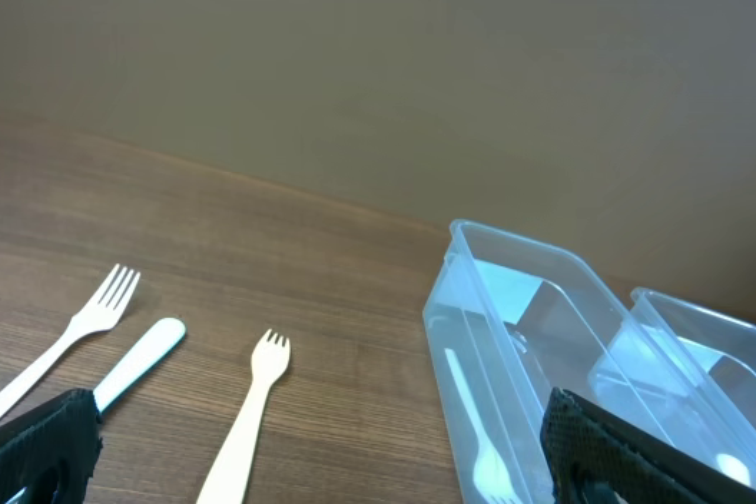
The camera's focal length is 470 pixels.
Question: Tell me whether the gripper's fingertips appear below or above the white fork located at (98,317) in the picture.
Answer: Below.

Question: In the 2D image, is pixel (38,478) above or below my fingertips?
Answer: Below.

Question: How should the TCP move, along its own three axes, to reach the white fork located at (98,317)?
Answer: Left by 15.9 cm, down by 11.7 cm and forward by 20.3 cm.

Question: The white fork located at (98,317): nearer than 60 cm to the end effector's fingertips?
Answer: Yes.

